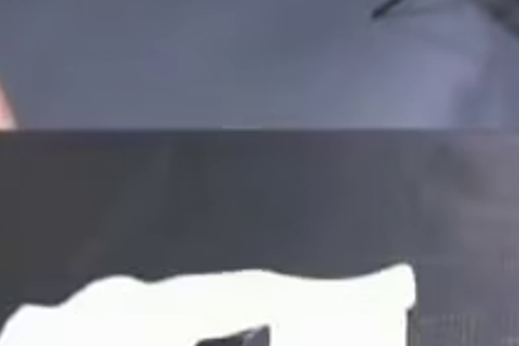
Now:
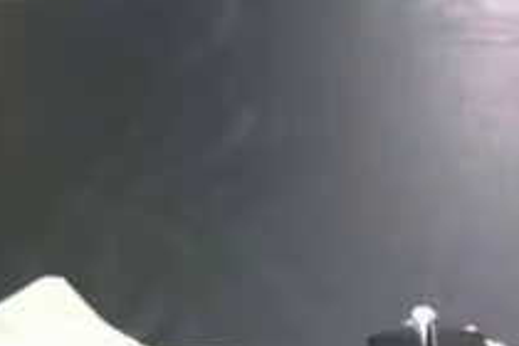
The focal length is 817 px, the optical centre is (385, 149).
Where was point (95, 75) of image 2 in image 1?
out of view
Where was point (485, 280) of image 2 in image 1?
out of view
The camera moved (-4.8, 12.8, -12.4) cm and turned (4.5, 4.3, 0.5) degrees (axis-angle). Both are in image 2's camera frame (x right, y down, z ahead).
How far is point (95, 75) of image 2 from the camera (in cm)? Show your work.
Same point in image 1: out of view, so can't triangulate
Depth by eye ≈ 42.7 cm
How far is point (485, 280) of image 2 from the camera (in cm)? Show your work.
Same point in image 1: out of view, so can't triangulate
Depth by eye ≈ 27.6 cm
